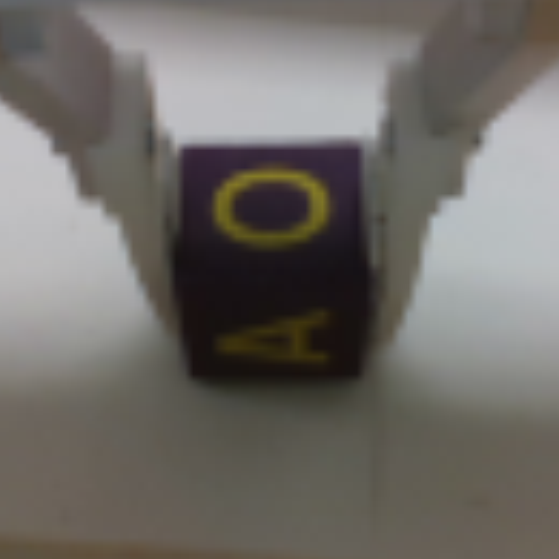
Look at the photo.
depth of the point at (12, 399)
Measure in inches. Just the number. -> 7.1
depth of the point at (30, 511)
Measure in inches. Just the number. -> 6.6
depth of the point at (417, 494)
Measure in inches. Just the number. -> 6.8
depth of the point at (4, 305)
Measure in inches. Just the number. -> 7.6
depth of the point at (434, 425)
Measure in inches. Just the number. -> 7.1
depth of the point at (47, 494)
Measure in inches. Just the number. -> 6.7
